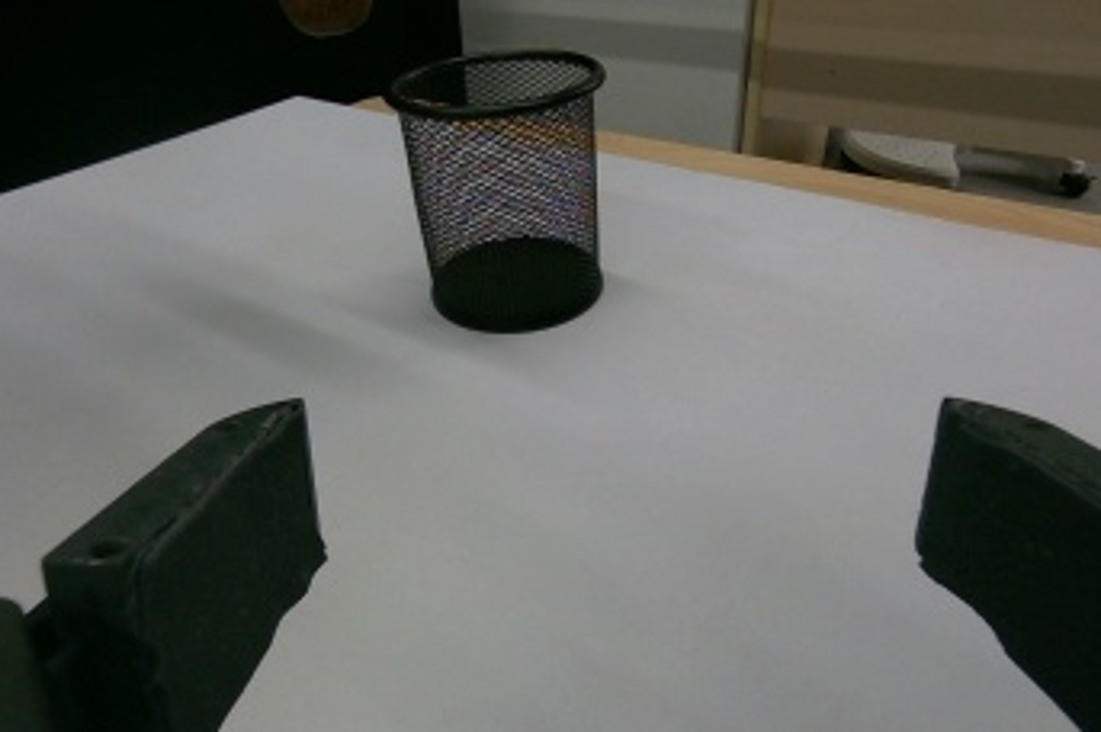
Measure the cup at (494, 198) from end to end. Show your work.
Physical span ≈ 12.7 cm
Edge pixels: (494, 52), (494, 329)
Span in the image = 329 - 52 = 277 px
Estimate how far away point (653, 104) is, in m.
1.537
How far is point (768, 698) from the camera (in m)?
0.174
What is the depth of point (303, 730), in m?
0.174
